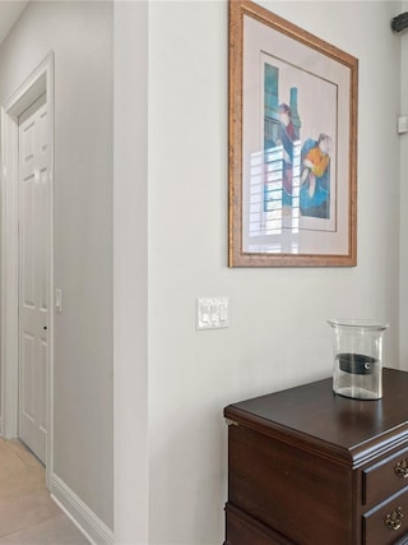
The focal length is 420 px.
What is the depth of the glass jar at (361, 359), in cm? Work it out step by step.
Opposite edges: (357, 319), (357, 399)
Actual size ≈ 30.6 cm
Apparent size = 399 − 319 = 80 px
Depth = focal length × actual size ÷ apparent size = 420 × 30.6 ÷ 80 = 160.7 cm
